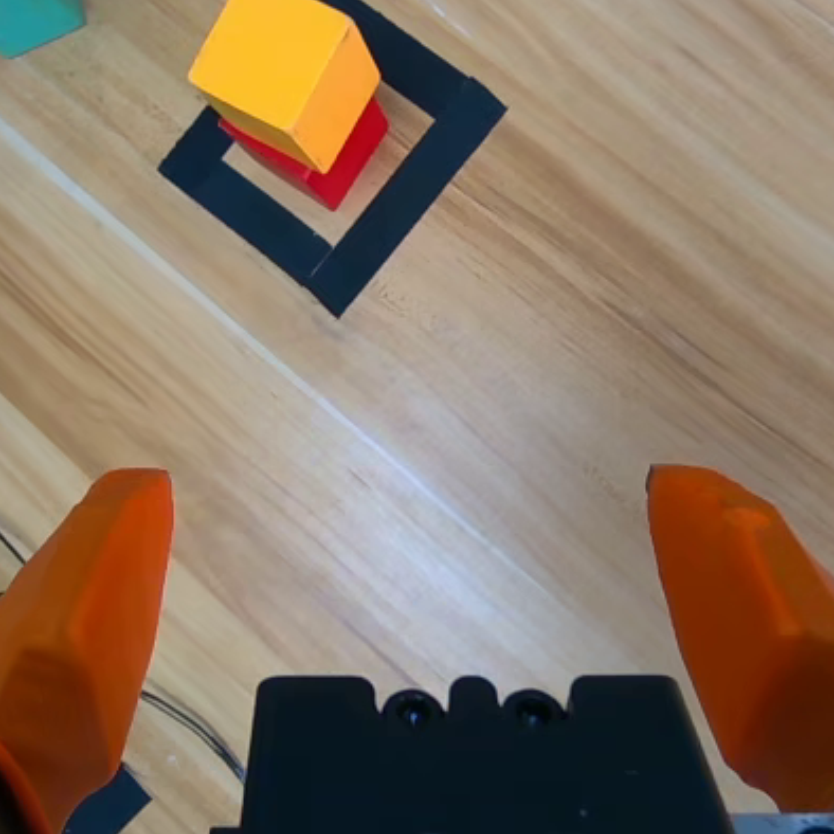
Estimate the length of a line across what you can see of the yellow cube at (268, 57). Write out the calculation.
Actual size ≈ 5.2 cm
Opposite edges: (214, 28), (361, 109)
Size in pixels = √((361 - 214)² + (109 - 28)²) = 168 px
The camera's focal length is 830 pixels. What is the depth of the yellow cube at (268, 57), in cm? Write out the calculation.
Depth = focal length × actual size / size in pixels = 830 × 5.2 / 168 = 25.7 cm
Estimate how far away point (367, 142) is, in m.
0.310
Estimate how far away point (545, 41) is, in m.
0.310
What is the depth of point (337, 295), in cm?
32.8
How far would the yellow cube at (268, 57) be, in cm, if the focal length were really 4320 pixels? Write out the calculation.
Depth = focal length × actual size / size in pixels = 4320 × 5.2 / 168 = 133.7 cm
